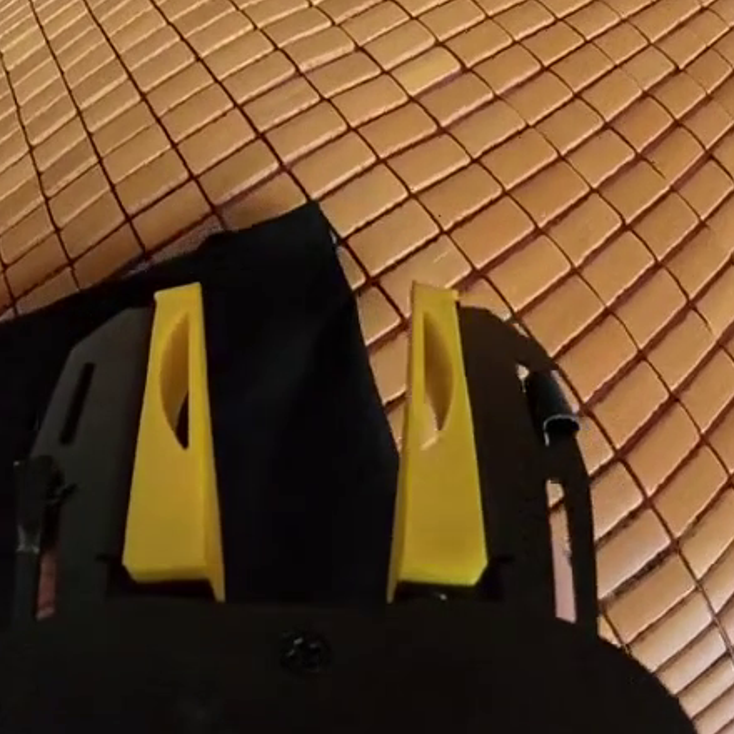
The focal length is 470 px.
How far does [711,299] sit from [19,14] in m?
0.547

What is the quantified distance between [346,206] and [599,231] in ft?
0.418

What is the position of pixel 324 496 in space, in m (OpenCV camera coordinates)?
(-0.017, 0.054, 0.191)

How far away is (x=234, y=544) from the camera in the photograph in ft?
0.619

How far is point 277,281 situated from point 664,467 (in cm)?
19.6

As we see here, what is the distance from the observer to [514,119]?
8.84 inches

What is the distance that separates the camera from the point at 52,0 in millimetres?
252

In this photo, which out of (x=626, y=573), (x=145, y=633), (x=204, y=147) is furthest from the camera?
(x=204, y=147)

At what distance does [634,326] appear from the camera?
0.203 m

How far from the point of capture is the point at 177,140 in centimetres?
22.3

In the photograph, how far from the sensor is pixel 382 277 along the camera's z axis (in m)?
0.208

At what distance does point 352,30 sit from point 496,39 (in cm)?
8.9

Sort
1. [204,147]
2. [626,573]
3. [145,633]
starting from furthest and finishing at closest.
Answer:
[204,147] > [626,573] > [145,633]

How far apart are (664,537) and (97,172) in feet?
1.131

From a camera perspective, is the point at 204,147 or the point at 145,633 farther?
the point at 204,147

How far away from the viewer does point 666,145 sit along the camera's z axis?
0.220 meters

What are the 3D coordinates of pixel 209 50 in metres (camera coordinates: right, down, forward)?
(-0.095, -0.193, 0.234)

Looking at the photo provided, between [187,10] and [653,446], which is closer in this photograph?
[653,446]

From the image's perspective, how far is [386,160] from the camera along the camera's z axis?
221 millimetres

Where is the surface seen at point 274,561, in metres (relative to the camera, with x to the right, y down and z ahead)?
(-0.037, 0.082, 0.188)

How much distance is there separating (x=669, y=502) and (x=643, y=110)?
0.211 metres

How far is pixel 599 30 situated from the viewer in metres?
0.234

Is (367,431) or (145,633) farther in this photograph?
(367,431)
